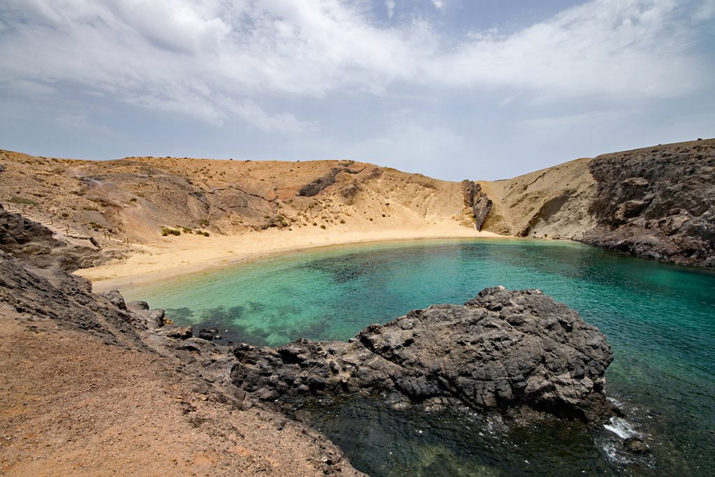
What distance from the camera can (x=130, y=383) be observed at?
8.88 m

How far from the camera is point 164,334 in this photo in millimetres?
15000

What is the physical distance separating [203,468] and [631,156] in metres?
67.2

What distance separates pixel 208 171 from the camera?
66438mm

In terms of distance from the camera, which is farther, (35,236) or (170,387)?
(35,236)

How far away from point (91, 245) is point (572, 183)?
69.9 meters

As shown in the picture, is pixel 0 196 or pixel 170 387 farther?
pixel 0 196

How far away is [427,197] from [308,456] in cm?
7202

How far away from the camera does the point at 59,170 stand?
49.0 metres

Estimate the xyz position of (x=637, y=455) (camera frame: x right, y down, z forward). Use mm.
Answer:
(8062, 6225, 9594)

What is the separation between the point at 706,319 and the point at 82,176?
67985 mm

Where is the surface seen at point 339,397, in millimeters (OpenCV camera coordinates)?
(-676, 6017, 12664)

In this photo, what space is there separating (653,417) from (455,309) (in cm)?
731

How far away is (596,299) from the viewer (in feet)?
74.2

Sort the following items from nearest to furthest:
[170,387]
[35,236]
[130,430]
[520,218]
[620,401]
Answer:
[130,430] → [170,387] → [620,401] → [35,236] → [520,218]

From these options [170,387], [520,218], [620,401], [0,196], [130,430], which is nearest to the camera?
[130,430]

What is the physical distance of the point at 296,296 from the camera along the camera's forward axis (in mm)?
25484

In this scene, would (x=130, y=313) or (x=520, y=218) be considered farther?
(x=520, y=218)

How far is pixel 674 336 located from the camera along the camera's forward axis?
17016 millimetres

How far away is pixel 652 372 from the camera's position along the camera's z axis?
13844 mm

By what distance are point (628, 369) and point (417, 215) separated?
188 feet

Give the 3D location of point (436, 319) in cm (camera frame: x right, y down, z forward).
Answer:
(352, 360, 1484)

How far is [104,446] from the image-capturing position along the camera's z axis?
21.0 ft
